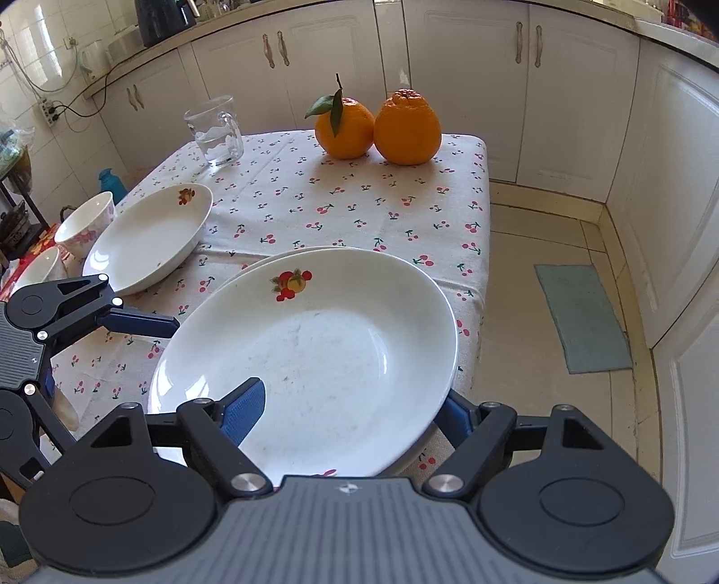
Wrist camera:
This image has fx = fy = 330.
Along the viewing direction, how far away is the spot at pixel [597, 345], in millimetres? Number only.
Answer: 734
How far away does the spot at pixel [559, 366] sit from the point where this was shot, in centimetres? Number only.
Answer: 72.9
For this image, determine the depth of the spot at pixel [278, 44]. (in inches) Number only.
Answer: 34.5
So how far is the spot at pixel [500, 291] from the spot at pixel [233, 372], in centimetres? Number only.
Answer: 88.1
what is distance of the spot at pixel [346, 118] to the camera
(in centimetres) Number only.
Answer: 34.6
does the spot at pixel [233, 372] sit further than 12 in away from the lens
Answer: No.
